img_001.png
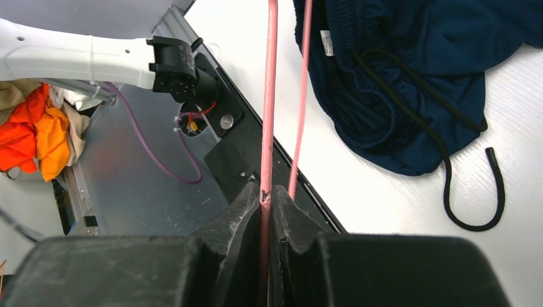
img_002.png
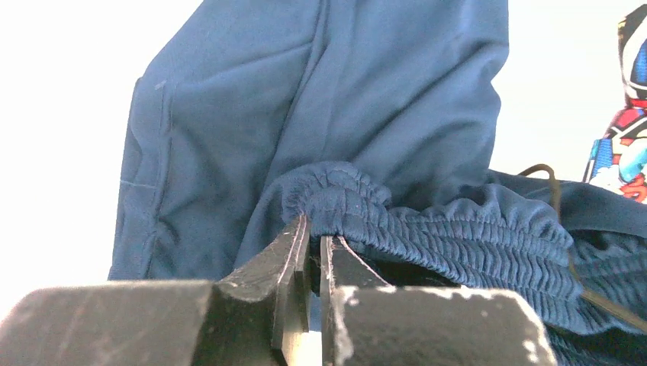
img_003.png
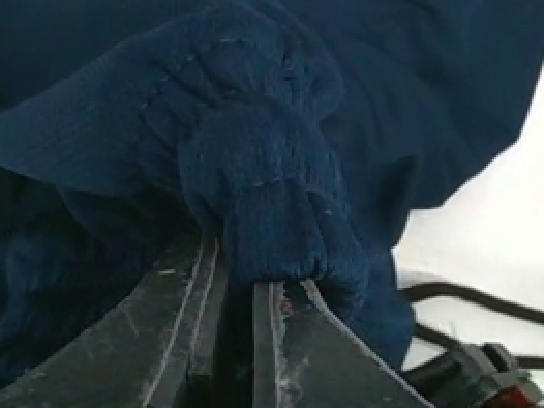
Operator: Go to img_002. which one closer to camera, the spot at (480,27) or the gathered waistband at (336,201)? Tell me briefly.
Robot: Pretty sure it's the gathered waistband at (336,201).
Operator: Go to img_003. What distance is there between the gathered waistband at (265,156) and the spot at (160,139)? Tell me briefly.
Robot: Straight line: 2.2cm.
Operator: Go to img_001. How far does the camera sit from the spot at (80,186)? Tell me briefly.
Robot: It's roughly 77.4cm from the lens.
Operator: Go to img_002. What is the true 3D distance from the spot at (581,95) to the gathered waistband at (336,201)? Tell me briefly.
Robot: Approximately 36.8cm.
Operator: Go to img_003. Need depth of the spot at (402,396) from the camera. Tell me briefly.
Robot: 8.1cm.
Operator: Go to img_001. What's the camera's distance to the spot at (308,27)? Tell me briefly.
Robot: Its depth is about 31.4cm.
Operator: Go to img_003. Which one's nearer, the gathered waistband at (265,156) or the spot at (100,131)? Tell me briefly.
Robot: the gathered waistband at (265,156)
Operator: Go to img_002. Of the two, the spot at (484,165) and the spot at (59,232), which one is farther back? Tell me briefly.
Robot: It would be the spot at (484,165).
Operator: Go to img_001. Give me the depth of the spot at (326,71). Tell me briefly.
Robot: It's roughly 34.4cm from the lens.
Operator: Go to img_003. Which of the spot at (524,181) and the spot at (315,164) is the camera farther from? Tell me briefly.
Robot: The spot at (524,181) is further away.
